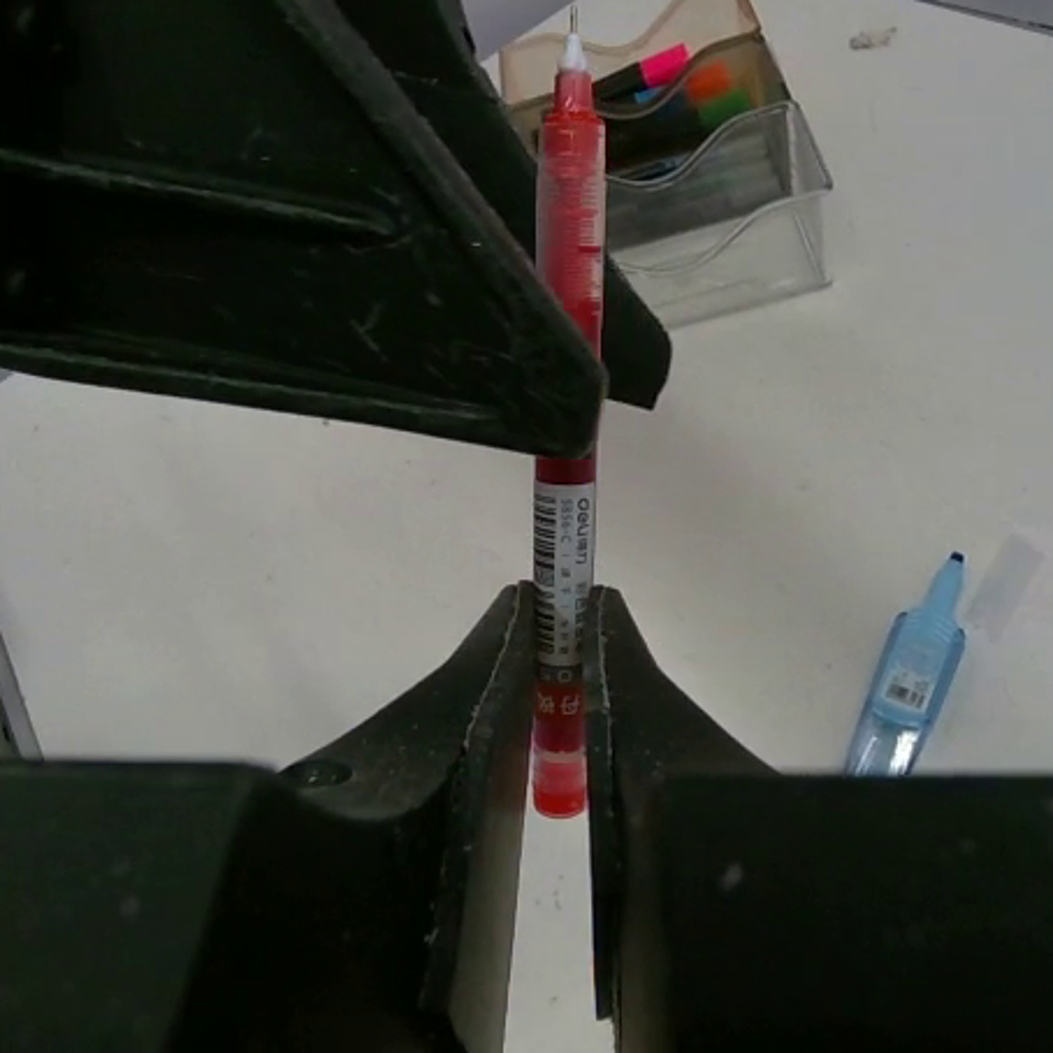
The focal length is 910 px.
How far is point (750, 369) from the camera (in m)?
0.462
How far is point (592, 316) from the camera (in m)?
0.133
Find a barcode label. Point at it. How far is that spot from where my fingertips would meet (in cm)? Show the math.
Where the fingertips would meet: pixel (562, 611), depth ≈ 14.9 cm
Barcode label: pixel (562, 506), depth ≈ 13.7 cm
Ahead = object depth − fingertip depth = 13.7 − 14.9 = -1.2 cm
Right of the fingertips ≈ 0.0 cm
Down from the fingertips ≈ -1.7 cm
Total distance = √(ahead² + right² + down²) = √((-1.2)² + 0.0² + (-1.7)²) = 2.1 cm
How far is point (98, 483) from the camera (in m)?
0.544
